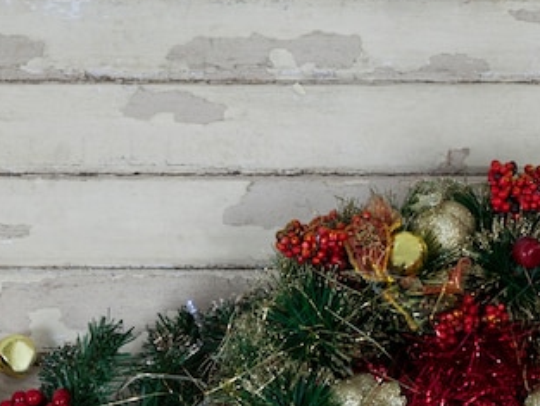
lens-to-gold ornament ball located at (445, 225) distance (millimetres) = 1050
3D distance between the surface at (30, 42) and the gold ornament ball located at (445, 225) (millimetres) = 355
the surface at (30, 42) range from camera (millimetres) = 1159
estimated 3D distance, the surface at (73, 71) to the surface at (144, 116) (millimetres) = 63
